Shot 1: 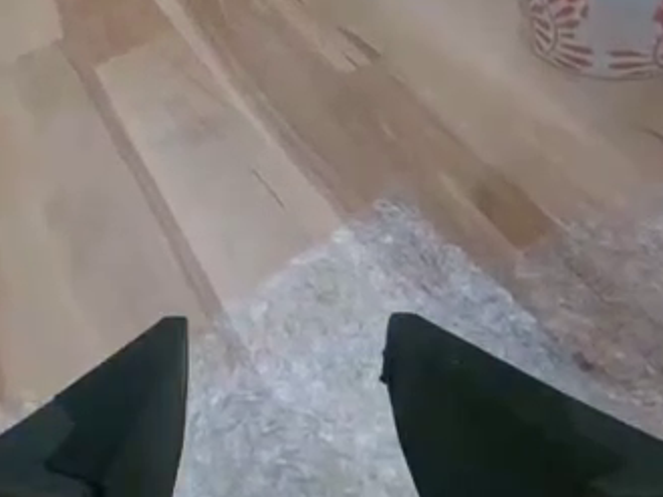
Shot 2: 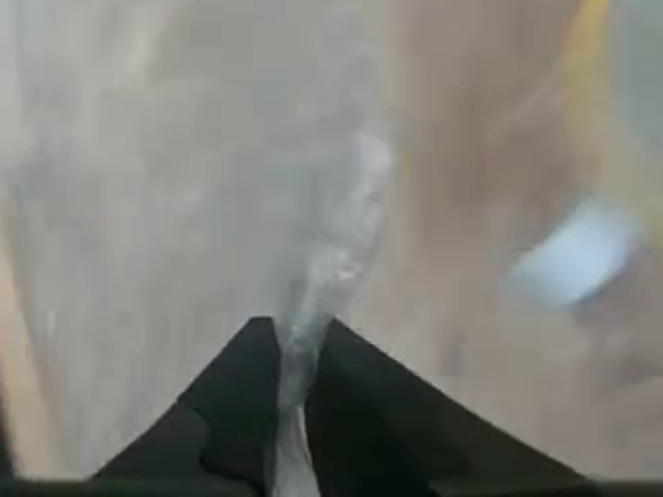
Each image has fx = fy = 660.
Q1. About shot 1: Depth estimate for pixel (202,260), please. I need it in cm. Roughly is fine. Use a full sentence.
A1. From where the picture was taken, pixel (202,260) is about 23 centimetres away.

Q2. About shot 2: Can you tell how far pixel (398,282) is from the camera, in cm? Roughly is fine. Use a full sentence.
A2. From the lens, pixel (398,282) is about 28 centimetres away.

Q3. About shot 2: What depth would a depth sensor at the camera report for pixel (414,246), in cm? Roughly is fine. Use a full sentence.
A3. Pixel (414,246) is at a depth of 28 centimetres.

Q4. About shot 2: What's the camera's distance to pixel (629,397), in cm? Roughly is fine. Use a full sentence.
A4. Pixel (629,397) lies at roughly 29 centimetres from the camera.

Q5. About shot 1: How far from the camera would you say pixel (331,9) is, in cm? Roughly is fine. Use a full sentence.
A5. The depth of pixel (331,9) is 30 centimetres.

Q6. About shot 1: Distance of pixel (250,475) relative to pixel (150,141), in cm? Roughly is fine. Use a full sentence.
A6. The direct distance between pixel (150,141) and pixel (250,475) works out to 14 centimetres.

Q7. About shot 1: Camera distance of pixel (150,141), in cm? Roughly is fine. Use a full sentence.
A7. Along the camera's viewing axis, pixel (150,141) is 27 centimetres out.

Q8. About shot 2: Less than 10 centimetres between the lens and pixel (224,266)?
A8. no

